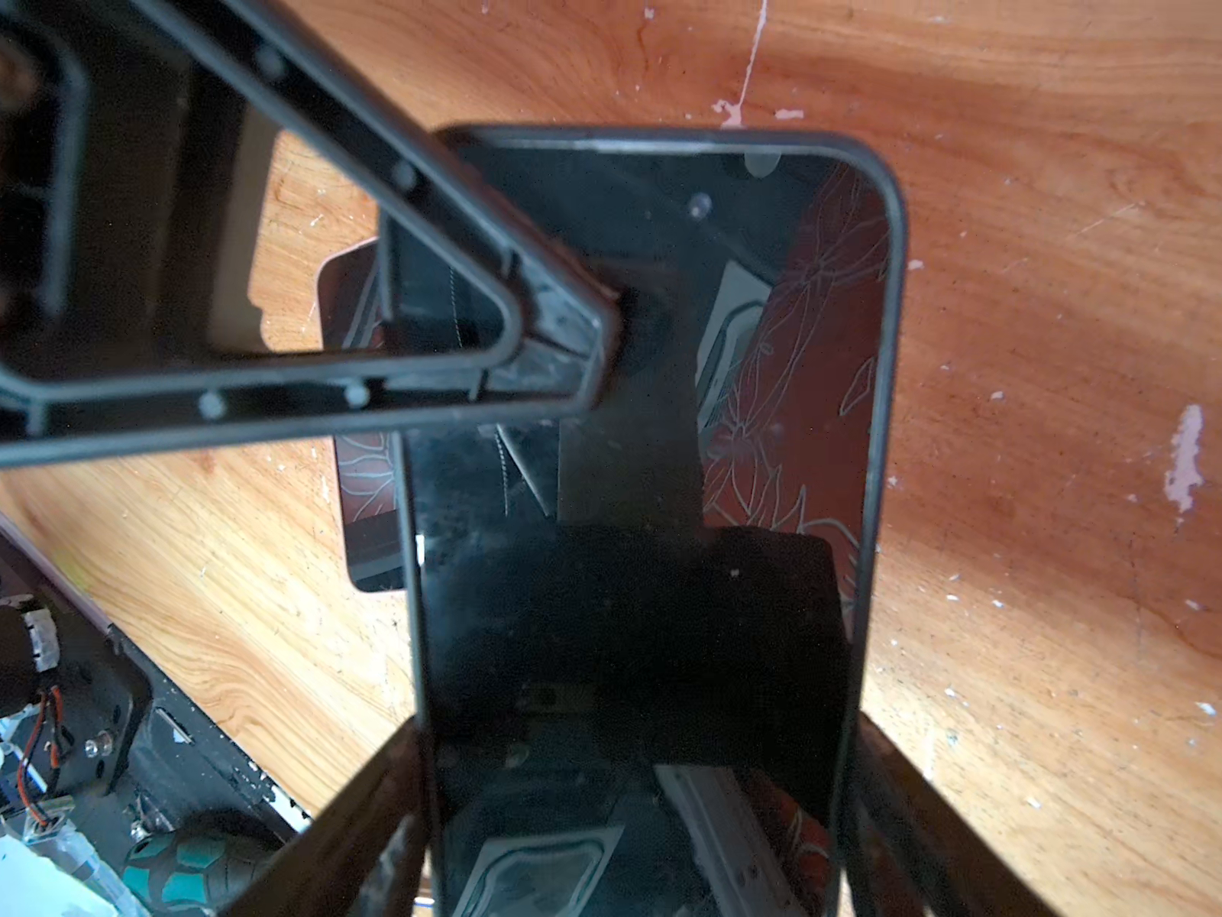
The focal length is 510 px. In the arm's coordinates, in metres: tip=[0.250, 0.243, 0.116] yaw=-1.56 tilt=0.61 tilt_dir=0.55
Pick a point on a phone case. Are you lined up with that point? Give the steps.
Phone case: pixel (632, 597)
Going straight down, the gripper lands at: (641, 740)
Error right in the picture ≈ 0.003 m
Error up in the picture ≈ 0.028 m
Picture right, in the arm's axes = (cos(yaw), sin(yaw)) = (cos(-1.56), sin(-1.56)) = (0.011, -1.000)
Picture up, in the arm's axes = (-sin(yaw), cos(yaw)) = (1.000, 0.011)
Move = error right * picture right + error up * picture up = 0.003 * (0.011, -1.000) + 0.028 * (1.000, 0.011) = (0.028, -0.003) m
Goal = tip + move = (0.250, 0.243) + (0.028, -0.003) = (0.278, 0.240) m
Length of the move = sqrt(0.028^2 + (-0.003)^2) = 0.028 m
Lined up (within 0.02 m)? 0.028 >= 0.02, so no
